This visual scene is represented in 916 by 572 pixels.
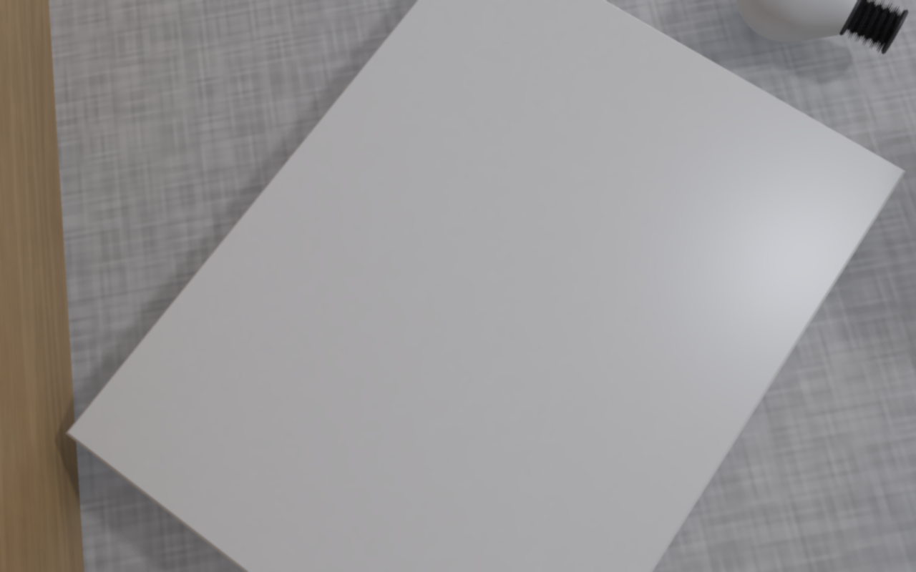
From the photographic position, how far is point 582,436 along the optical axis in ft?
1.045

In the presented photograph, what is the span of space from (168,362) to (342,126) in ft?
0.318

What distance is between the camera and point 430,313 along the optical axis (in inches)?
13.10

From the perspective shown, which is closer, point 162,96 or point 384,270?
point 384,270

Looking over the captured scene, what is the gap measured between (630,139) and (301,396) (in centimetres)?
13.6

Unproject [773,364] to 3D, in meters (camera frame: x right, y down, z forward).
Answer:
(0.097, 0.024, 0.323)

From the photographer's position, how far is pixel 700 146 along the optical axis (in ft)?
1.136

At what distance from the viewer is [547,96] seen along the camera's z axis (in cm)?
35.4

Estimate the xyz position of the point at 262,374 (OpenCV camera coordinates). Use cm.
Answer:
(-6.1, 2.8, 32.9)

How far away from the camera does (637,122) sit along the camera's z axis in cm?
35.0

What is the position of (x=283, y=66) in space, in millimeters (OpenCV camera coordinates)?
(-65, -82, 390)

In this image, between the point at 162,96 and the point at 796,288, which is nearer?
the point at 796,288

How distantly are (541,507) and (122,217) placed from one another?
0.595 feet

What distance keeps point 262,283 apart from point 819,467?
189 mm

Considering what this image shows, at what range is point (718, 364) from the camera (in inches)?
12.74

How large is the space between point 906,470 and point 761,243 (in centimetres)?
8.6

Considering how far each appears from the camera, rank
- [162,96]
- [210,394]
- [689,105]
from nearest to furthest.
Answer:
[210,394], [689,105], [162,96]

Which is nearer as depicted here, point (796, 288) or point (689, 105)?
point (796, 288)

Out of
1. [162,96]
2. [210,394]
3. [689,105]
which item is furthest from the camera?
[162,96]

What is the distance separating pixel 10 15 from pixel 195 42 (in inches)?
2.56

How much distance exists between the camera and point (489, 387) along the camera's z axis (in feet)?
1.065

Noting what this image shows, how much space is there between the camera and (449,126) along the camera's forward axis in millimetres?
353

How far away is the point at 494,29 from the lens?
36.3cm
